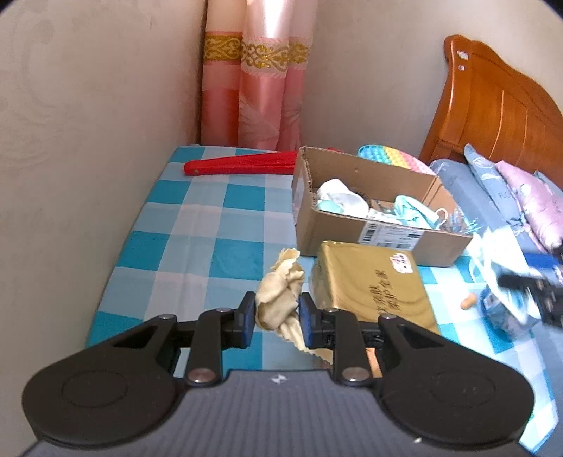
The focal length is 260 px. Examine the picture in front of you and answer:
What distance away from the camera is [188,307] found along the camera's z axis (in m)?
0.230

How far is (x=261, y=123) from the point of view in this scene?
49.8 centimetres

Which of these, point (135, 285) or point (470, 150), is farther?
point (470, 150)

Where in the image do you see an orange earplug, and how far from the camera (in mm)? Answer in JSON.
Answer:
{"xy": [468, 300], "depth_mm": 262}

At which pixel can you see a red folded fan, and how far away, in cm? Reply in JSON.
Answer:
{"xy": [242, 165], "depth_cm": 40.3}

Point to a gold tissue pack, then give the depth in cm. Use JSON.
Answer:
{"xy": [373, 284], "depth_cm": 19.9}

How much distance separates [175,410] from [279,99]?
0.540 meters

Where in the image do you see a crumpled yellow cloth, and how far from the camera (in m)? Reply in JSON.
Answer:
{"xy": [279, 293], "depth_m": 0.142}

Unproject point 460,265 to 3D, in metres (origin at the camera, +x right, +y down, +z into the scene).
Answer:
(0.273, 0.044, 0.323)

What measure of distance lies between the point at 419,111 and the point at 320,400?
4.410 ft

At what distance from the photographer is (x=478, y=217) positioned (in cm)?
72.0

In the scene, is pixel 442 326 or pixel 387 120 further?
pixel 387 120

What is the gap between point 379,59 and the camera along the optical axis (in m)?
0.873

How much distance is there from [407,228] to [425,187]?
0.546ft

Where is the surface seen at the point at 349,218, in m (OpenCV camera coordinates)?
(0.070, -0.018, 0.251)

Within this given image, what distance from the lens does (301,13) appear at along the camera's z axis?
40.6 cm

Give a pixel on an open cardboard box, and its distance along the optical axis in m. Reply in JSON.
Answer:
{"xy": [373, 224], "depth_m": 0.256}

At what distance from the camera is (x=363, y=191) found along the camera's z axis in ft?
1.255

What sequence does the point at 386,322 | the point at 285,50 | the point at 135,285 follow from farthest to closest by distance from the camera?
the point at 285,50, the point at 135,285, the point at 386,322

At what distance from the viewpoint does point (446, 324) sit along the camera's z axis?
24.7 centimetres

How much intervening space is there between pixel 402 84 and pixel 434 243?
103.2 cm

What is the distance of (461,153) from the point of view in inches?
37.68
